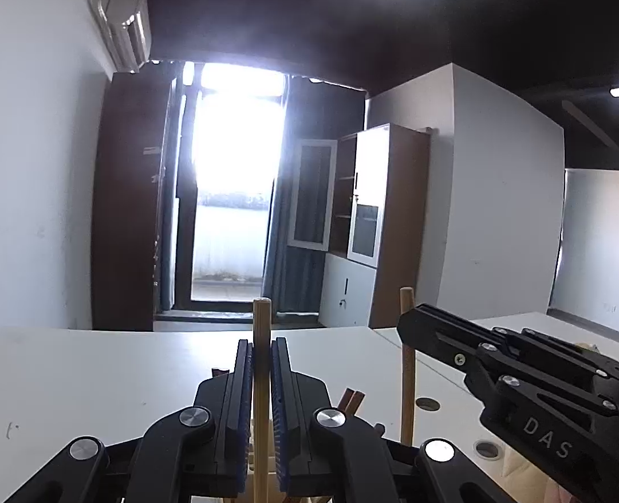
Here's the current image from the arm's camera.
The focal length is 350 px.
- If I'm looking through this camera, how far away is pixel <362, 146>, in m?
- About 2.63 m.
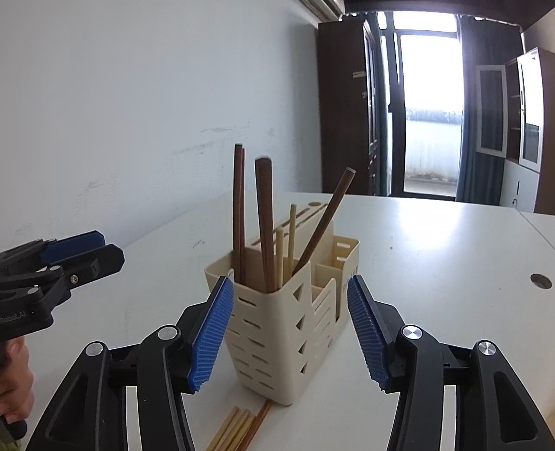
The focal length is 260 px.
- If I'm looking through this camera, how far away is pixel <491, 178>, in m?
- About 2.09 m.
